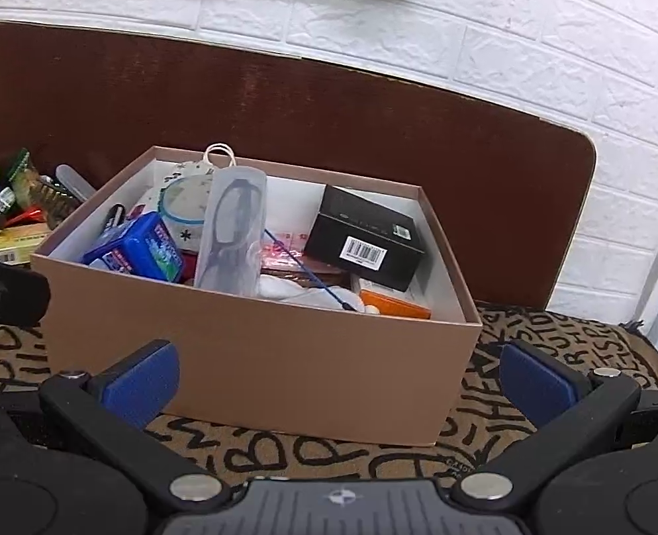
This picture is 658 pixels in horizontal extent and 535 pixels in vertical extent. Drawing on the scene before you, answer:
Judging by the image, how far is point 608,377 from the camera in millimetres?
87

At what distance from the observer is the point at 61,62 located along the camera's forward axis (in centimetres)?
47.9

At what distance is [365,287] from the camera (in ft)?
1.40

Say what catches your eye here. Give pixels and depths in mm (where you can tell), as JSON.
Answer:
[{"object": "clear glasses case", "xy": [233, 229]}, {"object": "brown cardboard box", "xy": [263, 359], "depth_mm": 308}]

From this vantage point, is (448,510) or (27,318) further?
(27,318)

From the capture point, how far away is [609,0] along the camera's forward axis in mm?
474

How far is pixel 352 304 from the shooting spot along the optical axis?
0.37 metres

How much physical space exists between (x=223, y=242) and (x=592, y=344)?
432mm

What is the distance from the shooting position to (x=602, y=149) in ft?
1.82

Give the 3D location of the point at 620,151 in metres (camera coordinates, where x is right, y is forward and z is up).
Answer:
(0.383, 0.557, 0.146)

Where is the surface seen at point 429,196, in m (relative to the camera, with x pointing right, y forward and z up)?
(0.111, 0.537, 0.077)

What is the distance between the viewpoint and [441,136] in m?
0.51

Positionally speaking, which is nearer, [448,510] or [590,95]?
[448,510]

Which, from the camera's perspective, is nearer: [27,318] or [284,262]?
[27,318]

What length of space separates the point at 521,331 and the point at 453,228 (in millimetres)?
141

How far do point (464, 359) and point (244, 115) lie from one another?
13.58 inches

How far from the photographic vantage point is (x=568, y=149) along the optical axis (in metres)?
0.51

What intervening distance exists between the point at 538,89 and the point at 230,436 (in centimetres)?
49.8
